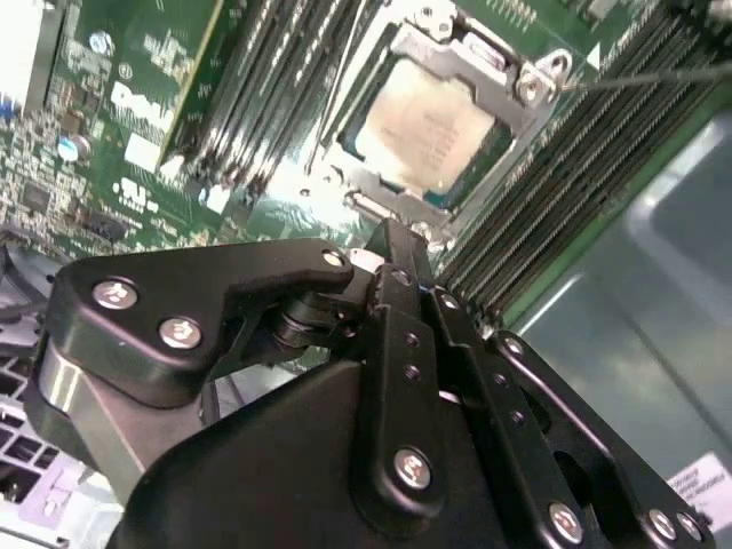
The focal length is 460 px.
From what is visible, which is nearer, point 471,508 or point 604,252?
point 471,508

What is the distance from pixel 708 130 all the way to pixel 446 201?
0.343ft

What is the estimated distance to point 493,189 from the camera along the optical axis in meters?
0.190

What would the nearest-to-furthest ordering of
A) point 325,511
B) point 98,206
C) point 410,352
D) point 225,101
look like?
1. point 325,511
2. point 410,352
3. point 225,101
4. point 98,206

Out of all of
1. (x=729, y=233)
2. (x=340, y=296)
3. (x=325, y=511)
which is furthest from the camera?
(x=729, y=233)

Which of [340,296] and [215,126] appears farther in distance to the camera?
[215,126]

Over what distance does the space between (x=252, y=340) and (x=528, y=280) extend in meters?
0.146

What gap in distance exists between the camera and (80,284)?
70 mm

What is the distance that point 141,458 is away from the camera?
0.063 metres

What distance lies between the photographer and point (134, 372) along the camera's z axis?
0.067 metres

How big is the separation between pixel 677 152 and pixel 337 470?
190mm

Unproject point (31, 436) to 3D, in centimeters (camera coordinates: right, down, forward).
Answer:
(-15.9, 7.9, 21.4)

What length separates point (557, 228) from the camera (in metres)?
0.197

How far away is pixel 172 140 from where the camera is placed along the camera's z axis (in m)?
0.156

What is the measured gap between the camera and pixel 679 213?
0.565 ft

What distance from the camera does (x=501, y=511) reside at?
0.073 metres

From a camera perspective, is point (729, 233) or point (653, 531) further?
point (729, 233)

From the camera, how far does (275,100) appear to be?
0.175 meters

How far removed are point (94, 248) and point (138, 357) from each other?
0.177 meters

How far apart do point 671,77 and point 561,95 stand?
39 mm

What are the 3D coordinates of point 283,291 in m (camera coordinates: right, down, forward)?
(-0.018, 0.004, 0.102)

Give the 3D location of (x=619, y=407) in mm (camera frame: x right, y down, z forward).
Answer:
(86, 46, 151)

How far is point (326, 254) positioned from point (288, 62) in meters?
0.091
